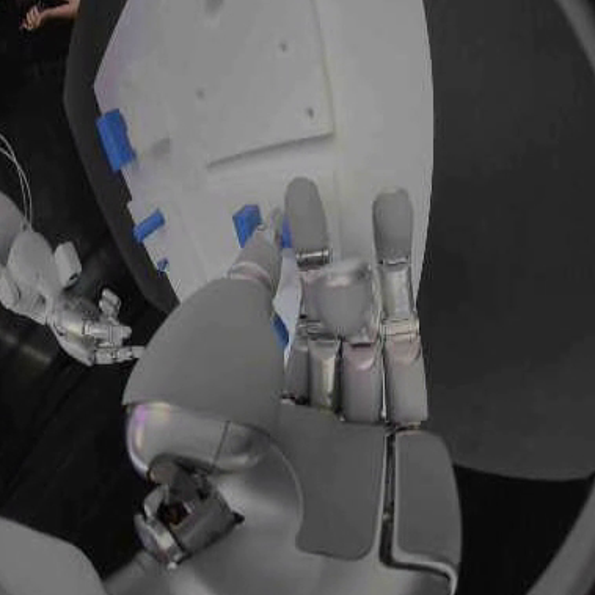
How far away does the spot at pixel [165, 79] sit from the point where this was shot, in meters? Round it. 0.12 m
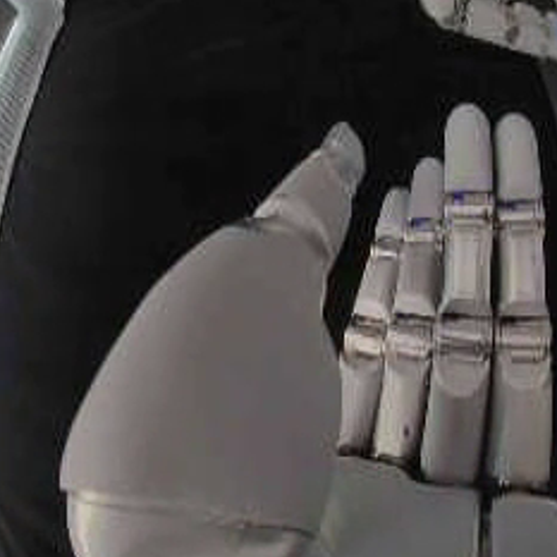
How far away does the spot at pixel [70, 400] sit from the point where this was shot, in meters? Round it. 0.74 m
